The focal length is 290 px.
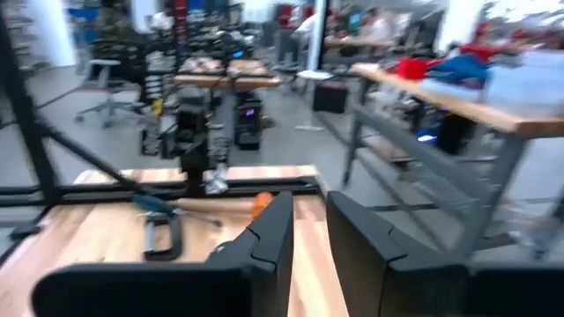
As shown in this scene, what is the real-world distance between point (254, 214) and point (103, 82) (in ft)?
8.046

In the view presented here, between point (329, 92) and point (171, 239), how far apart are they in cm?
383.8

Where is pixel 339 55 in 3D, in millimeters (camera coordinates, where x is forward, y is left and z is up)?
(5487, -1142, 1937)

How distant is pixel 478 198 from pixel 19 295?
1.522 meters

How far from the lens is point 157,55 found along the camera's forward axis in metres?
2.478

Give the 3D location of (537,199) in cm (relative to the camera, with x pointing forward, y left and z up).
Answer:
(250.3, -227.3, -38.2)

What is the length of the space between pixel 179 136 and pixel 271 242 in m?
0.575

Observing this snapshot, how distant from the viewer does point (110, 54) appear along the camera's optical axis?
2.488 m

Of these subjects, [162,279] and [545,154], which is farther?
[545,154]

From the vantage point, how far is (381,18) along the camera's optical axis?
517.8 cm

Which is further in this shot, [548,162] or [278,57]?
[278,57]

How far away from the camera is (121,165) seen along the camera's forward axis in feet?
7.887

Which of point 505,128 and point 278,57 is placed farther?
point 278,57

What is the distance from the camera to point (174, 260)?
612 mm

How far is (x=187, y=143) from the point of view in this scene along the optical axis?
60.6 centimetres

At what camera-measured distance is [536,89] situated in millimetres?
1046

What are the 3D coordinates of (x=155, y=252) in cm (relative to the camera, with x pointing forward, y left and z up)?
(61.6, 27.1, -20.8)

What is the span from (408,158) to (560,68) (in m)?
1.070

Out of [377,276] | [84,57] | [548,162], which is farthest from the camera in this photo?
[548,162]

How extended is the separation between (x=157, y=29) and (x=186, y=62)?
43.8cm

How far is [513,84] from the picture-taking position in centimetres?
108.1

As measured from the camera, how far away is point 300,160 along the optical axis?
2.889 meters

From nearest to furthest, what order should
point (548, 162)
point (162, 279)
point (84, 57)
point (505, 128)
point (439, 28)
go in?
point (162, 279)
point (505, 128)
point (84, 57)
point (548, 162)
point (439, 28)
